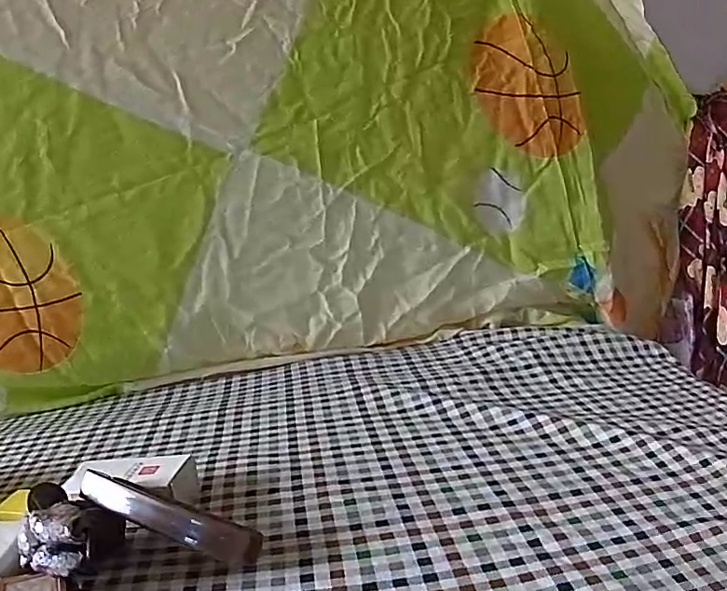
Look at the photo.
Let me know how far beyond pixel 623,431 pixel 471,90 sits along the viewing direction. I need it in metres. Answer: 0.213m
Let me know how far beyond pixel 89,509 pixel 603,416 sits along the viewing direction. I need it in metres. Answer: 0.136m
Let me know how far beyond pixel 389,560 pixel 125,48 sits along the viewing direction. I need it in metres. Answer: 0.220m
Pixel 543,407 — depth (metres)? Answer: 0.407m
